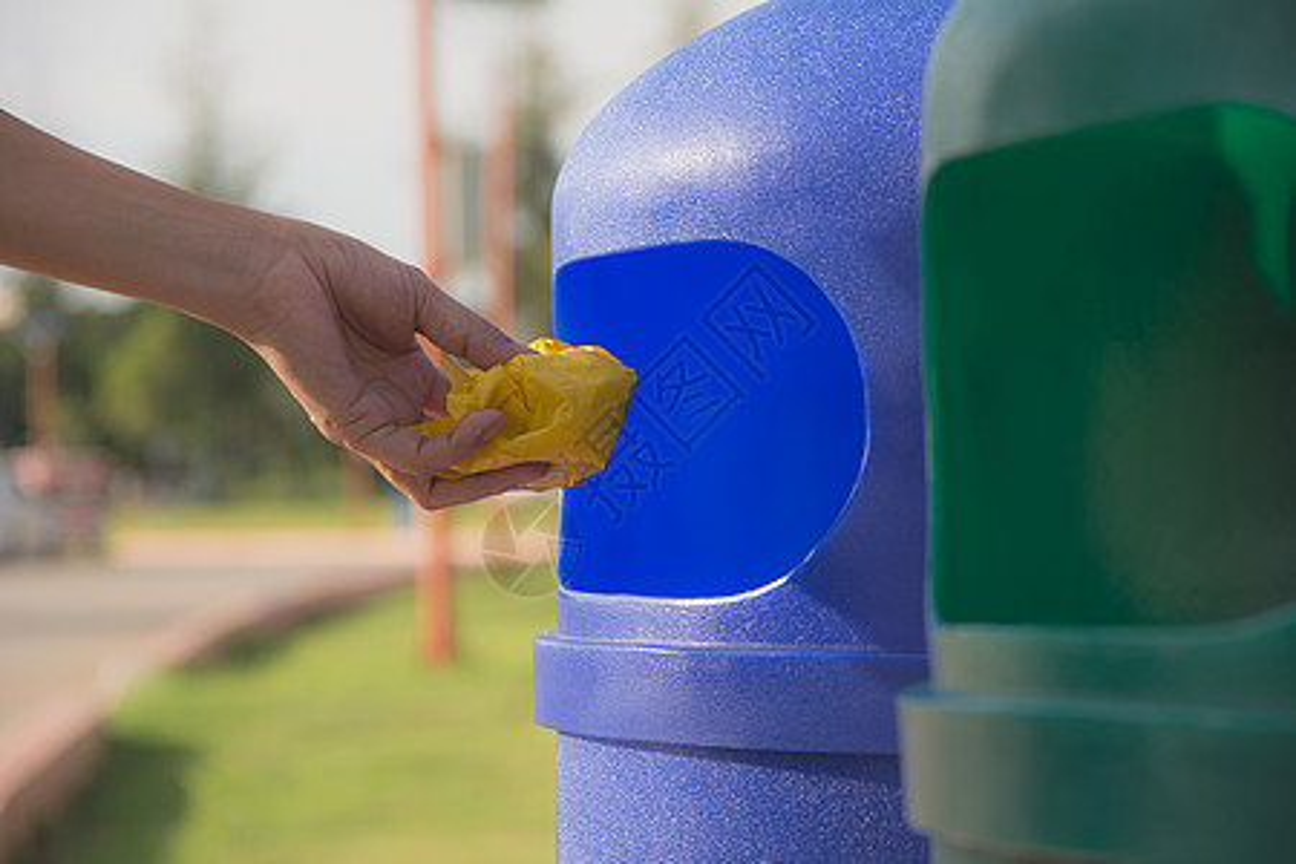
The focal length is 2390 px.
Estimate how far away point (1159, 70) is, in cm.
76.6
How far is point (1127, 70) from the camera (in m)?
0.769
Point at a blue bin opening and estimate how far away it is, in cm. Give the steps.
Location: (712, 421)
Edge pixels: (698, 597), (727, 243)
Size in pixels = sqrt((727 - 698)^2 + (597 - 243)^2) = 355 px
Physical size: about 15.8 cm
Distance = focal length * physical size / size in pixels = 2390 * 15.8 / 355 = 106.4 cm
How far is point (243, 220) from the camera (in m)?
1.013
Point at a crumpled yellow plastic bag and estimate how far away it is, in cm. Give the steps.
Location: (542, 410)
Edge pixels: (413, 427), (629, 401)
Size in pixels = sqrt((629 - 413)^2 + (427 - 401)^2) = 218 px
Physical size: about 9.4 cm
Distance = focal length * physical size / size in pixels = 2390 * 9.4 / 218 = 103.1 cm
